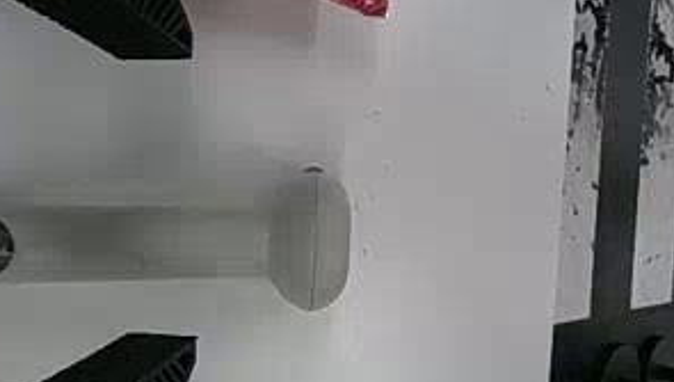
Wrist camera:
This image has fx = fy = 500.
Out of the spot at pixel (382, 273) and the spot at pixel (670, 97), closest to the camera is the spot at pixel (382, 273).
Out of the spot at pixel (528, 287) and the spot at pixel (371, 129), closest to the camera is the spot at pixel (371, 129).
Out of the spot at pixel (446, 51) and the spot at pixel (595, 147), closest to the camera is the spot at pixel (446, 51).
